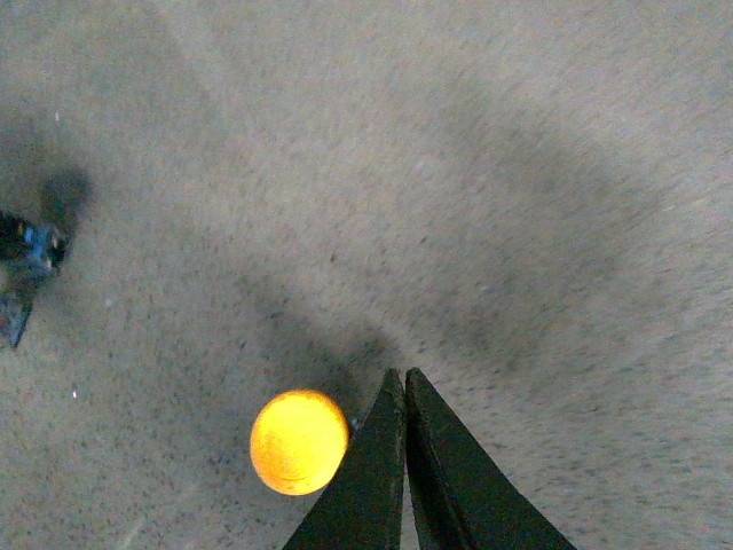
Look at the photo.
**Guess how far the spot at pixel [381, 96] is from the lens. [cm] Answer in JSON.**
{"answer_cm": 32.0}

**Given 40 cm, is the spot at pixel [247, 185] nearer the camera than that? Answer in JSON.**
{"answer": true}

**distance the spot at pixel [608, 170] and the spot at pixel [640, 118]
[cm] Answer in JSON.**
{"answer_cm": 4.5}

